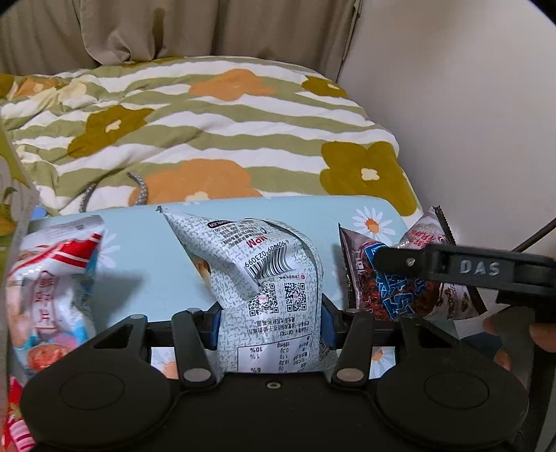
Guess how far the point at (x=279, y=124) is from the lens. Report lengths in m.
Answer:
0.66 m.
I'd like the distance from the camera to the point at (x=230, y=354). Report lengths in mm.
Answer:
It's roughly 106 mm from the lens.
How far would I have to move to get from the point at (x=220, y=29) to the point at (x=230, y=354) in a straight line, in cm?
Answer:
Close to 132 cm.
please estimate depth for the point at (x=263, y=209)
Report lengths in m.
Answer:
Roughly 0.25 m.
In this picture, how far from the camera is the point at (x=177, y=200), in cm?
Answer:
Around 46 cm.
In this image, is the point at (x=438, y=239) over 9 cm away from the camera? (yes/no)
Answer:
Yes.
